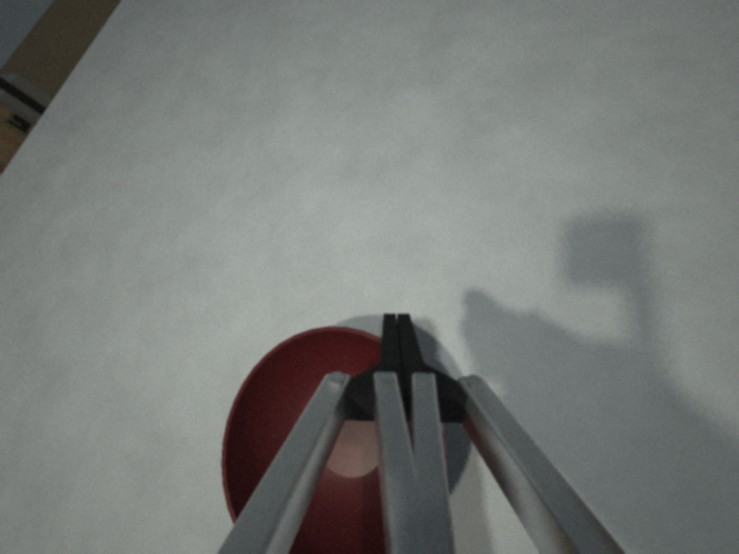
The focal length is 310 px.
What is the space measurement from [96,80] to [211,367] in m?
0.577

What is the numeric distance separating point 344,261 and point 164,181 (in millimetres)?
277

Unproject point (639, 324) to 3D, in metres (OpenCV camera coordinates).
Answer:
(0.182, 0.032, 0.211)

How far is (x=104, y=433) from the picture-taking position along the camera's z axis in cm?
29.0

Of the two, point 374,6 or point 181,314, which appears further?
point 374,6

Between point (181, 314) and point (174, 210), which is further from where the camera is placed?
point (174, 210)

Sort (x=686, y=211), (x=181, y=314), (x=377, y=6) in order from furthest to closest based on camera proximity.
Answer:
(x=377, y=6), (x=181, y=314), (x=686, y=211)

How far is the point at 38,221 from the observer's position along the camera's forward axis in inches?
17.02

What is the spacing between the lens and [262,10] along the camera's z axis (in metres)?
0.465

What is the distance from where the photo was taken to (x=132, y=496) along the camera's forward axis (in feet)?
0.861

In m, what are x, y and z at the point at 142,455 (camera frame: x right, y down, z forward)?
(-0.199, 0.156, 0.273)

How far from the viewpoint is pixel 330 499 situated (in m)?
0.216

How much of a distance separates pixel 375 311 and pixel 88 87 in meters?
0.650

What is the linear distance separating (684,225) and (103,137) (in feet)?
2.246

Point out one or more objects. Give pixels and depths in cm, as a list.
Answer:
- bowl (274, 414): 23.2 cm

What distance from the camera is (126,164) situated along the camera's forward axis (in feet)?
1.390

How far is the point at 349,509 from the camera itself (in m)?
0.209

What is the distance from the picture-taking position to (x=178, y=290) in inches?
12.80
